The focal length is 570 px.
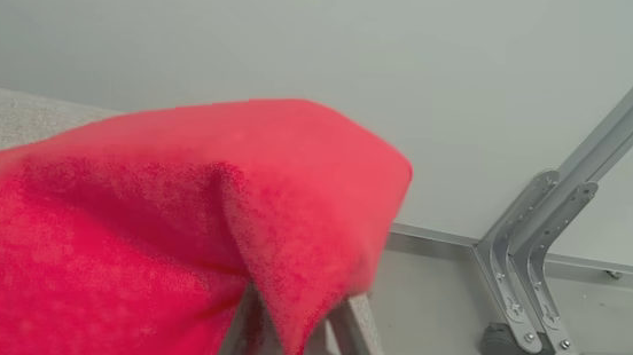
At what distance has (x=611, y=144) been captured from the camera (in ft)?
2.564

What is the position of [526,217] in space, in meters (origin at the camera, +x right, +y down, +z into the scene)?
(0.316, 0.061, 0.868)

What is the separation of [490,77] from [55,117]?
52.8 centimetres

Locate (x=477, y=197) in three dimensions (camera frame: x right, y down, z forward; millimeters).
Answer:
(231, 30, 832)

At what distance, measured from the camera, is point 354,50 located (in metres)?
0.658

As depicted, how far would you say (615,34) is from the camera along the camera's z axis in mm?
692

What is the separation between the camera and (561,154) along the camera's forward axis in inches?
31.53

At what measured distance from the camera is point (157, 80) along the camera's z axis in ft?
2.102

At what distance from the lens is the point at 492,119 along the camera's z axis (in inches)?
29.44

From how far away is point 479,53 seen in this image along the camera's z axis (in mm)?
683

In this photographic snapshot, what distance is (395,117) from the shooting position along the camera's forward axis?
0.724 metres

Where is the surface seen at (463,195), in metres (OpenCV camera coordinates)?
(0.210, 0.026, 0.829)

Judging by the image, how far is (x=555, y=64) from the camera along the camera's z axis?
70.6 cm
